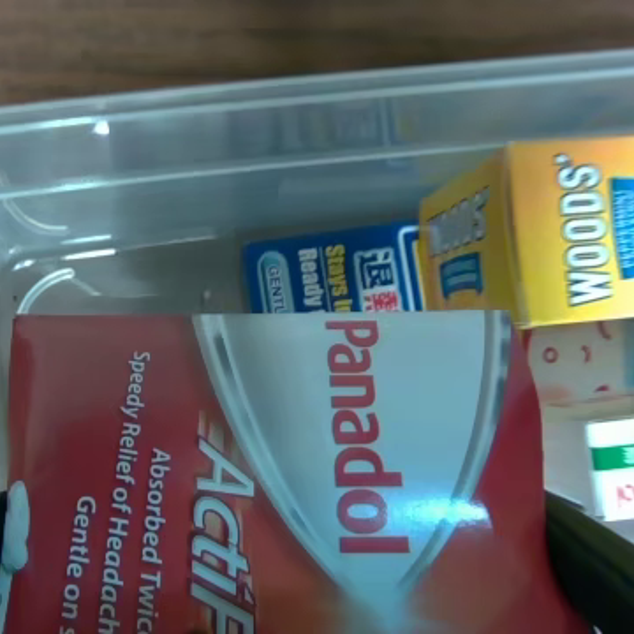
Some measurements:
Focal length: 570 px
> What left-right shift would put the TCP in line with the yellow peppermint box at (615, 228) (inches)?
3.1 inches to the right
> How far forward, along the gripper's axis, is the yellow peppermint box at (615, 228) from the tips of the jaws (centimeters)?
4.9 centimeters
